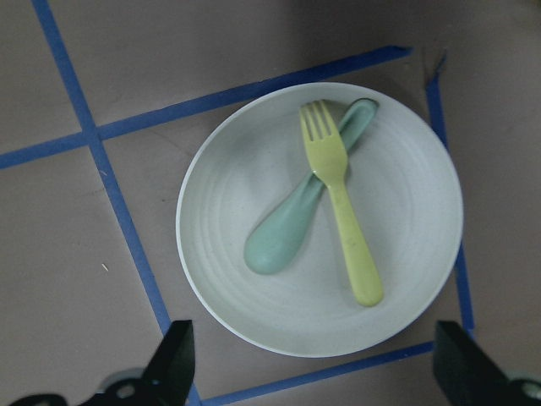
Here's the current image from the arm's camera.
What's the camera's distance to the surface at (316, 68)? 27.5 centimetres
Where along the depth axis is the surface at (88, 151), counting from the camera? 28.4 centimetres
How far back from the lens is the surface at (373, 273)? 29.7 centimetres
how far away is the surface at (136, 95) from the camera in this shot 27.5 centimetres
Would you say the surface at (487, 162) sits under 20 centimetres away from the camera? Yes or no? No
Please tell me the depth of the surface at (176, 116) as seen from the camera. 28.0 centimetres
Distance of the surface at (357, 201) from the lens? 30.3 centimetres
